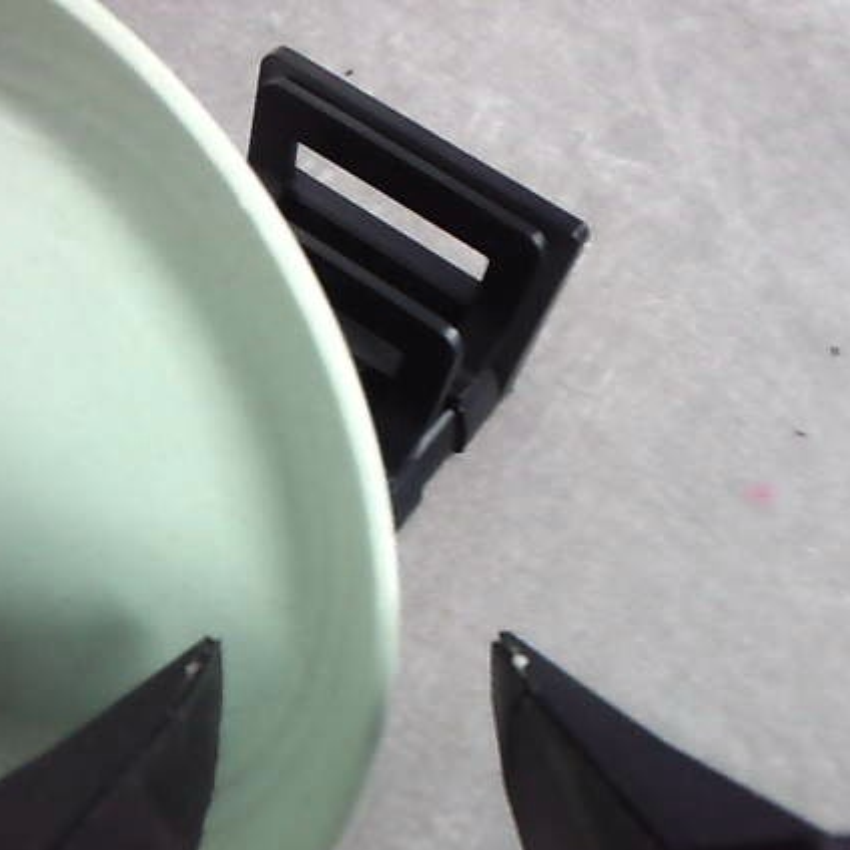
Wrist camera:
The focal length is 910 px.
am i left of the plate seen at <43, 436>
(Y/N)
N

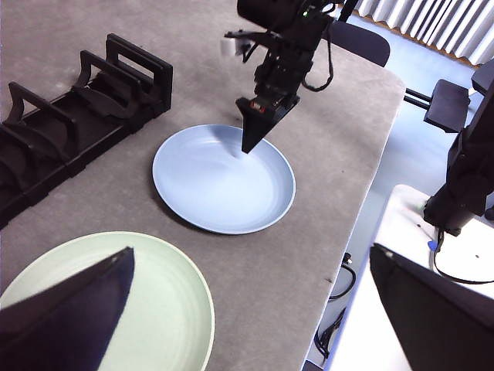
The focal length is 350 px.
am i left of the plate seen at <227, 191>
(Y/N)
N

